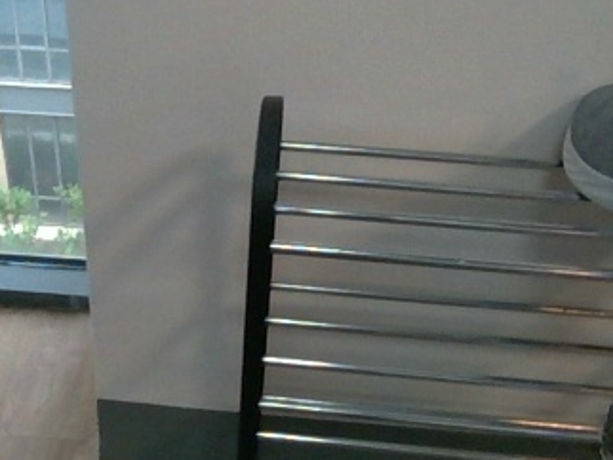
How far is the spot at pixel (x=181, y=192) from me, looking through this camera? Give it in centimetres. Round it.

67 cm

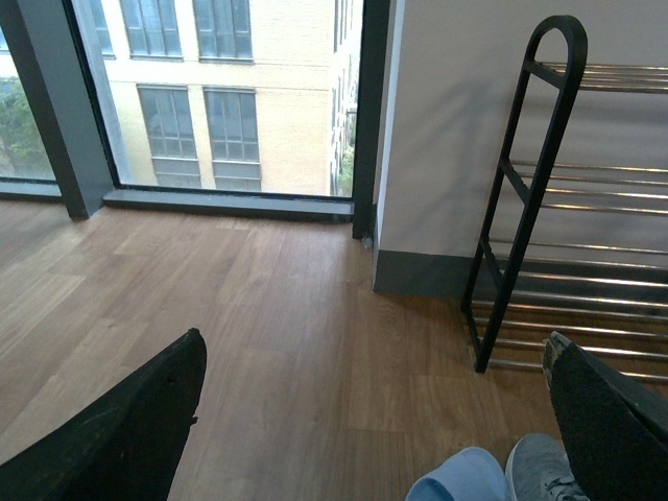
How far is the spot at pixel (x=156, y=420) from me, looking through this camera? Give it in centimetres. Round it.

8 cm

